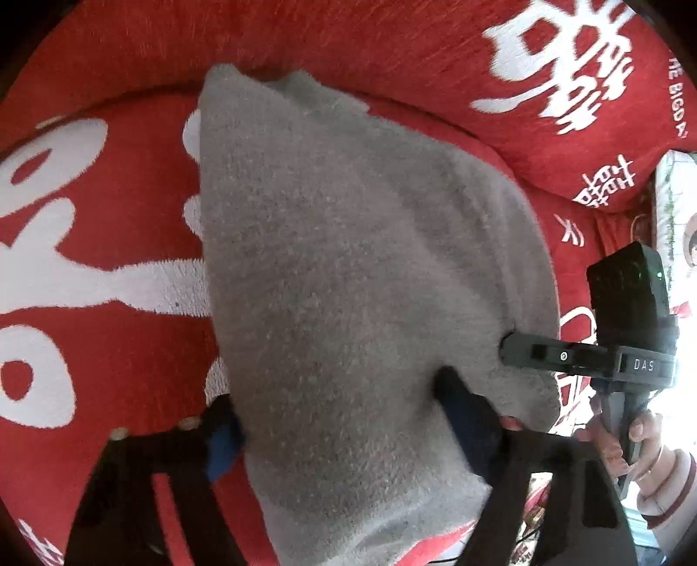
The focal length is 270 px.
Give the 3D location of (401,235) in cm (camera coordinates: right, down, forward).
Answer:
(2.5, -2.8, 12.4)

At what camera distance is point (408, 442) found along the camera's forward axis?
102mm

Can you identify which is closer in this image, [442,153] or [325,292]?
[325,292]

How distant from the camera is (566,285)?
0.339m

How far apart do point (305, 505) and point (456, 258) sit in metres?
0.139

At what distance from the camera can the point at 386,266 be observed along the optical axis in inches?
4.54

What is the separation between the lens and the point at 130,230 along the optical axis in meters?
0.105

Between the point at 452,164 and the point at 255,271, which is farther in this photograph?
the point at 452,164

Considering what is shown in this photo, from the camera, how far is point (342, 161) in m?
0.121

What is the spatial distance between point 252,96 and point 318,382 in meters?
0.132

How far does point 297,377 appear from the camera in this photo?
3.59 inches

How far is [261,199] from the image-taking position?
9.8 centimetres

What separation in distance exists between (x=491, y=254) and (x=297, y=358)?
12.5 cm

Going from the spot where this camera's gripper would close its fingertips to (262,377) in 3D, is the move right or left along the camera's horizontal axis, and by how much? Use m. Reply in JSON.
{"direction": "left", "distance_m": 0.031}

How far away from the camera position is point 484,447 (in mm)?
65

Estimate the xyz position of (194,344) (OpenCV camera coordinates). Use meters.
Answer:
(-0.076, 0.024, 0.115)

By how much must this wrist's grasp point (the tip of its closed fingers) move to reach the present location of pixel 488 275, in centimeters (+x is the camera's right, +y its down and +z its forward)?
(8.2, -4.6, 1.2)

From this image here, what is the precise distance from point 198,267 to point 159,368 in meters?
0.056

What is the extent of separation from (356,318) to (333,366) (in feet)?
0.067

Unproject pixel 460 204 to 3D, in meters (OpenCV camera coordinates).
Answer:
(0.065, -0.053, 0.142)

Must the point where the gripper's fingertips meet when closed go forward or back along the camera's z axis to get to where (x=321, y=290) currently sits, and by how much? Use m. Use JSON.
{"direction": "back", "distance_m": 0.030}

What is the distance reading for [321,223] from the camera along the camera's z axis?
0.107 meters

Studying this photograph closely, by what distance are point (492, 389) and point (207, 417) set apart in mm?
143

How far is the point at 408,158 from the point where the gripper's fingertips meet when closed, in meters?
0.121
